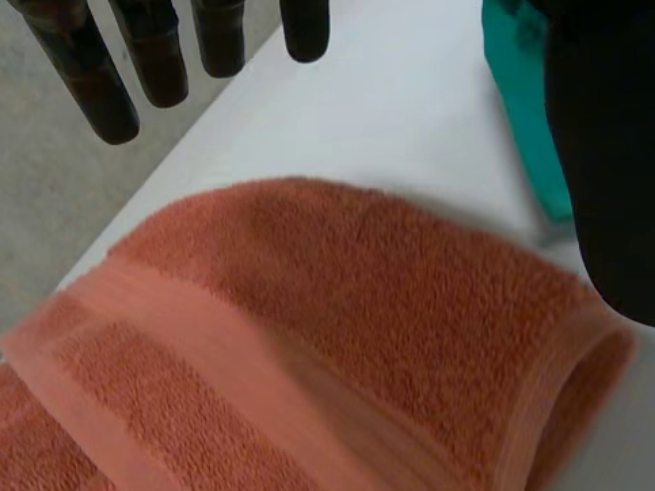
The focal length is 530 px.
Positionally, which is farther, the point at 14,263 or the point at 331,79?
the point at 14,263

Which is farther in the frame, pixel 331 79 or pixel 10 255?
pixel 10 255

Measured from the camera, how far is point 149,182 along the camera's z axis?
0.572m

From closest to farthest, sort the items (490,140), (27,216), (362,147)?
(490,140) < (362,147) < (27,216)

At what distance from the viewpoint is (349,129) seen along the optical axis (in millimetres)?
310

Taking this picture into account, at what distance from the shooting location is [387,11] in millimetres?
385

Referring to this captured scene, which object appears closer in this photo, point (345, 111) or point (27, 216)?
point (345, 111)

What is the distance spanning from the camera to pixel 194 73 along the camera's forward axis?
582 millimetres

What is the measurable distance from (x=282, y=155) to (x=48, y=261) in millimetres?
359

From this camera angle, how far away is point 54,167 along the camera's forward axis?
54.9 centimetres

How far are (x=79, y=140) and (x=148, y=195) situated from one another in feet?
0.324

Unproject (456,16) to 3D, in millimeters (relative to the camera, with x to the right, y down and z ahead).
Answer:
(73, -130, 305)

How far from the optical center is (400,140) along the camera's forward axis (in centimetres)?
26.3

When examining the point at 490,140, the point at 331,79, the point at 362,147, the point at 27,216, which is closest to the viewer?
the point at 490,140

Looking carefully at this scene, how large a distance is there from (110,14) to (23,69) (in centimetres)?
10.1

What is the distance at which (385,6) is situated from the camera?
0.394m

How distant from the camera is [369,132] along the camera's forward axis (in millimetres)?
290

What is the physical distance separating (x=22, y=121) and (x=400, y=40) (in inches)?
15.61

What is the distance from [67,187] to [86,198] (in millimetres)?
22

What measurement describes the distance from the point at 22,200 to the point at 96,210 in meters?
0.073

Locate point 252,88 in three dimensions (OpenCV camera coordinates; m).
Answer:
(-0.072, -0.150, 0.512)

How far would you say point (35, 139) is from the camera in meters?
0.534

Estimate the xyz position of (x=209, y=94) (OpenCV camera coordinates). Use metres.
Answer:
(-0.132, -0.169, 0.597)
